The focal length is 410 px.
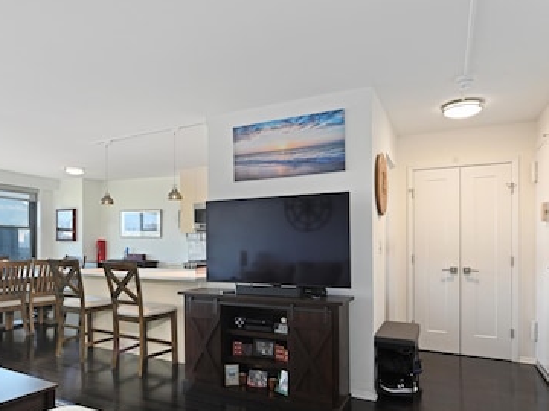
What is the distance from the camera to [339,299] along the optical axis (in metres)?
3.25

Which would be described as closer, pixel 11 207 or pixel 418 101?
pixel 418 101

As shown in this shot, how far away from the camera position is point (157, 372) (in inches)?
144

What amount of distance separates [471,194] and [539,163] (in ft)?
2.06

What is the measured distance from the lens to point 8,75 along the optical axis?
2952 millimetres

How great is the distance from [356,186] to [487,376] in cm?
216

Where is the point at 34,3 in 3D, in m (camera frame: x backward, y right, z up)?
(-2.12, -1.27, 1.06)

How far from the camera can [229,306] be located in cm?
339

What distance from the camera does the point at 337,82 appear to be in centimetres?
336

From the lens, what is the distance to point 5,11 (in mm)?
2163

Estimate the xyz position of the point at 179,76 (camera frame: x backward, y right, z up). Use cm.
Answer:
(-312, -73, 96)

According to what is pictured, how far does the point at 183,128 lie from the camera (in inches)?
179

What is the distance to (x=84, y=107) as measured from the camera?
3740 millimetres

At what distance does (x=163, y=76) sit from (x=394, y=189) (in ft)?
9.19

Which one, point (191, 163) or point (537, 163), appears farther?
point (191, 163)

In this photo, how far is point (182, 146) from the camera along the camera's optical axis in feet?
17.7

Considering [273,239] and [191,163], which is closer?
[273,239]

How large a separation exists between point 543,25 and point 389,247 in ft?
7.32

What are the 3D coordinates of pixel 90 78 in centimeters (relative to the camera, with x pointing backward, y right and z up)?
(-309, -142, 97)

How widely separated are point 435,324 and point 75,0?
4.50m

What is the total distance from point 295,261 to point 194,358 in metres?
1.21

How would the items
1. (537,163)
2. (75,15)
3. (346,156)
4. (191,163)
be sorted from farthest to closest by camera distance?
1. (191,163)
2. (537,163)
3. (346,156)
4. (75,15)

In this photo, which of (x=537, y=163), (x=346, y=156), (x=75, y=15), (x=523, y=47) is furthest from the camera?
(x=537, y=163)
